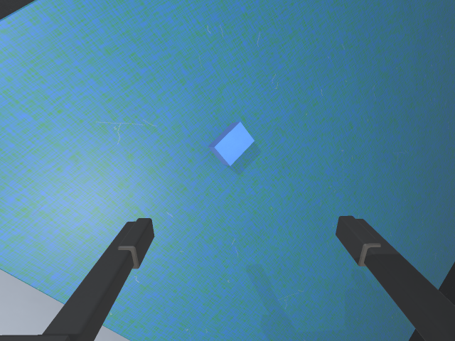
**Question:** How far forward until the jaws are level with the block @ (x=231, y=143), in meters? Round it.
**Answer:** About 0.15 meters along the axis.

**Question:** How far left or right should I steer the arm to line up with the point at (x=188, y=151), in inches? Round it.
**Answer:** Maybe 2 inches left.

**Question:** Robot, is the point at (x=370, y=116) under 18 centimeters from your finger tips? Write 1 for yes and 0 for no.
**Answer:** 0

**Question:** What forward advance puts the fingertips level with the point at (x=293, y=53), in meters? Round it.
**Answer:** About 0.23 meters along the axis.

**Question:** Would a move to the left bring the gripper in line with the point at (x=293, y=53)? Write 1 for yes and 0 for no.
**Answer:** 0

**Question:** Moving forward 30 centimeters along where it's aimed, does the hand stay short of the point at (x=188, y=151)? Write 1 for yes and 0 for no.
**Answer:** 0

